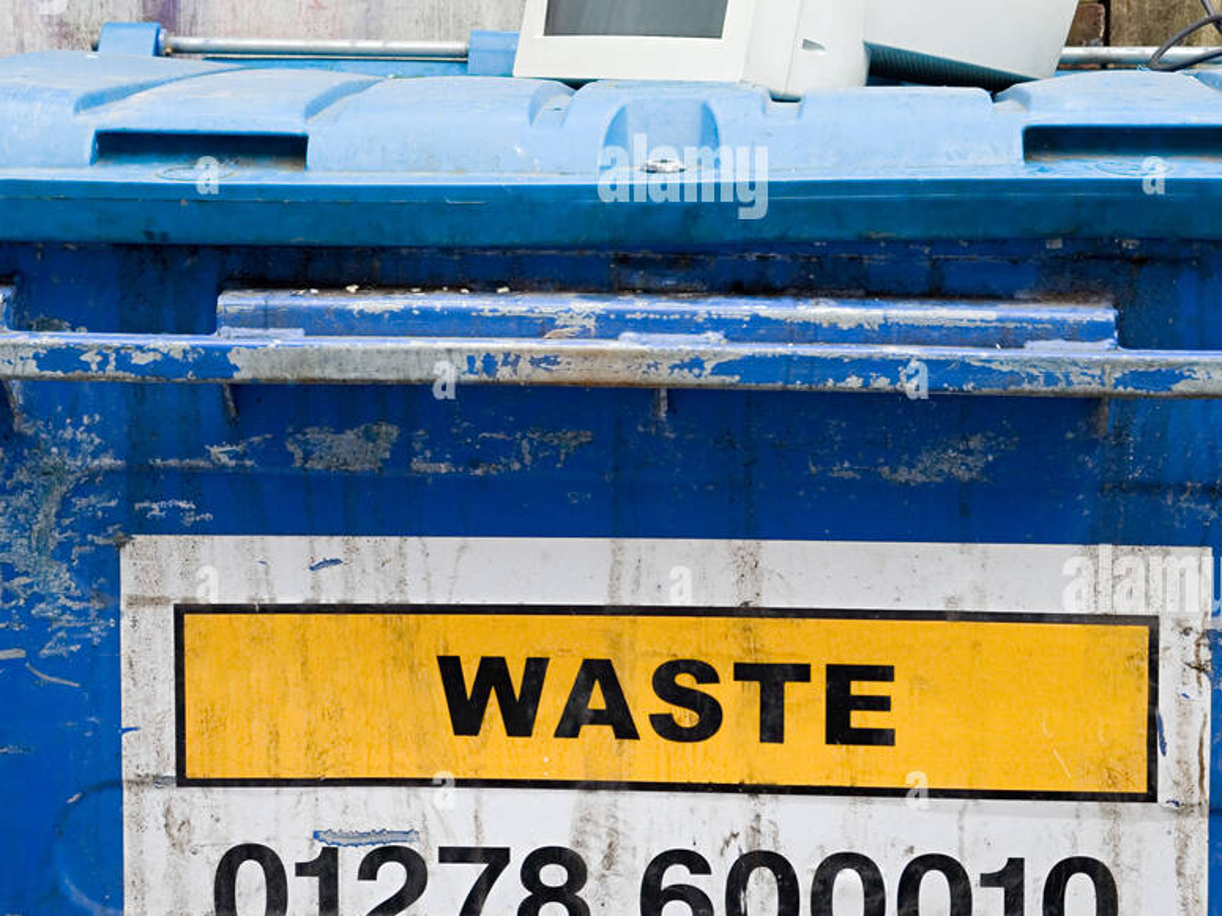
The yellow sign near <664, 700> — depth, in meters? About 1.385 m.
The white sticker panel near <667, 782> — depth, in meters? About 1.389 m.
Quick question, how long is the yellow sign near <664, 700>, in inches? About 25.5 in.
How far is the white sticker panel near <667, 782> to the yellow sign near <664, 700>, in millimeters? About 56 mm.
